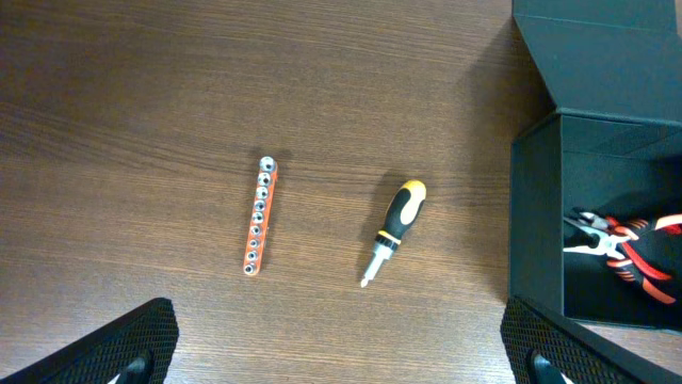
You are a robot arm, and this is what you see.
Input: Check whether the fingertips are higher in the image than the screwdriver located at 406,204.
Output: no
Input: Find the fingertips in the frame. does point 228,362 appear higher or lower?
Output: lower
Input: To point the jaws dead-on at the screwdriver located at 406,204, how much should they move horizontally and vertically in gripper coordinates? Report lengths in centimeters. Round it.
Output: right by 6 cm, down by 9 cm
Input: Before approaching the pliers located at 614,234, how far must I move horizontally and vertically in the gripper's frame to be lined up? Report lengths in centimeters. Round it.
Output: right by 28 cm, down by 12 cm
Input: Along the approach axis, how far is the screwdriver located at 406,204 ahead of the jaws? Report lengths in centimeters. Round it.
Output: 23 cm
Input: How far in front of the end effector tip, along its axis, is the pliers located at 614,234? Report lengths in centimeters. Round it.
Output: 23 cm
